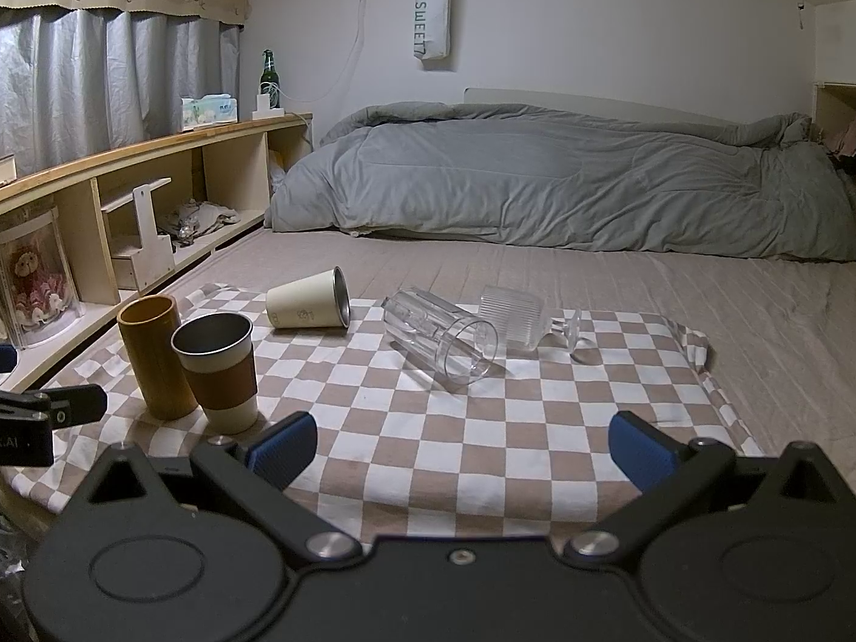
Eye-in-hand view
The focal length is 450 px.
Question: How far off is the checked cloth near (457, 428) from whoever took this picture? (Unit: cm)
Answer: 43.4 cm from the camera.

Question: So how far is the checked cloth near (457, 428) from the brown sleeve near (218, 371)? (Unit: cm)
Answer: Around 23.7 cm.

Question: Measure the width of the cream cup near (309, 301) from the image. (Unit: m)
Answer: I'd estimate 0.070 m.

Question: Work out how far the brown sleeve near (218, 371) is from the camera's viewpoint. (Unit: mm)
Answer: Approximately 368 mm.

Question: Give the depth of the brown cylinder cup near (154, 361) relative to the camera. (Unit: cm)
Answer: 38.3 cm, roughly.

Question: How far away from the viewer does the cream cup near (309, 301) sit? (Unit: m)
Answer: The camera is 0.575 m from the cream cup near (309, 301).

